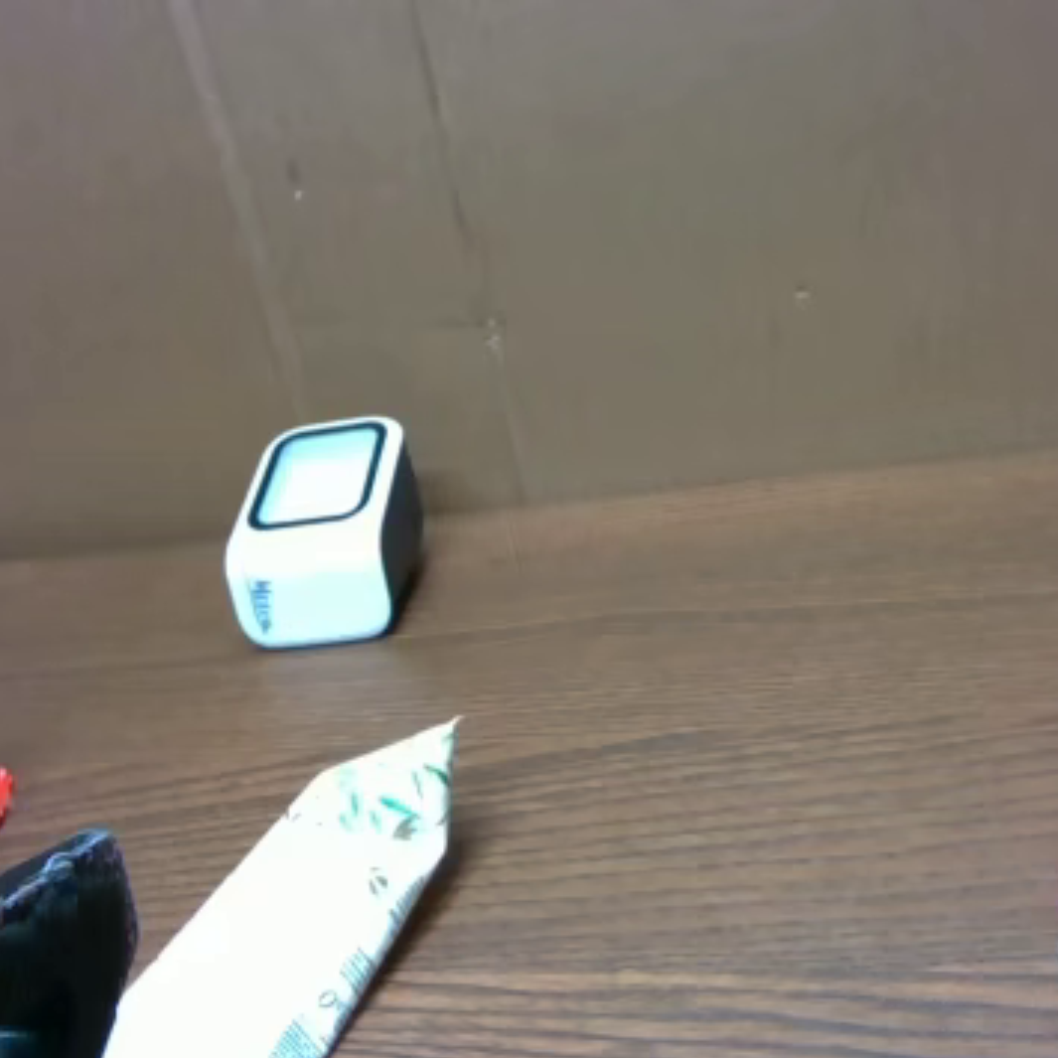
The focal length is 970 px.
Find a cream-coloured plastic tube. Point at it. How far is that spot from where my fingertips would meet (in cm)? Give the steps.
Where the fingertips would meet: at (591, 887), depth ~ 9.5 cm
Cream-coloured plastic tube: at (239, 1002), depth ~ 27.9 cm
Forward = object depth - fingertip depth = 27.9 - 9.5 = 18.4 cm
Right of the fingertips ~ -10.3 cm
Down from the fingertips ~ 10.2 cm
Straight-line distance = sqrt(forward**2 + right**2 + down**2) = sqrt(18.4**2 + (-10.3)**2 + 10.2**2) = 23.4 cm
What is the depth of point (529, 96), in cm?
54.4
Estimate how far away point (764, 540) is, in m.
0.55
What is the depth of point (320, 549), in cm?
50.9
